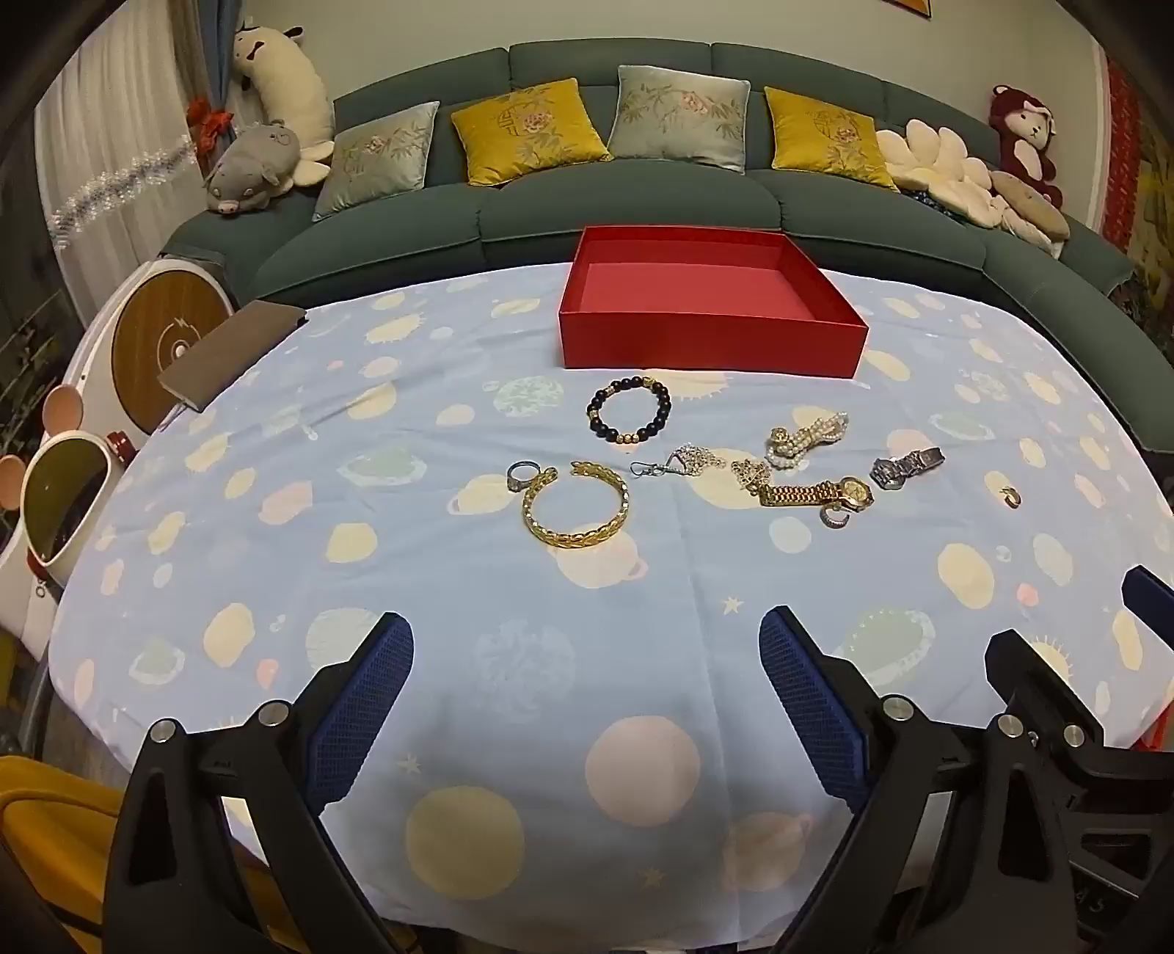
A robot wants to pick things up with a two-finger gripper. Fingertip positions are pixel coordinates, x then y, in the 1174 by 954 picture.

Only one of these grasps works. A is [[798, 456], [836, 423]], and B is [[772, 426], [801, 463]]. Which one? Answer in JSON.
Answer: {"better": "B", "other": "too_narrow"}

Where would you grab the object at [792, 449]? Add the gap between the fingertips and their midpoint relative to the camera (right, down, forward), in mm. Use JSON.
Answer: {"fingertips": [[803, 423], [829, 459]], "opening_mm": 35, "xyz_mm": [148, -35, 271]}

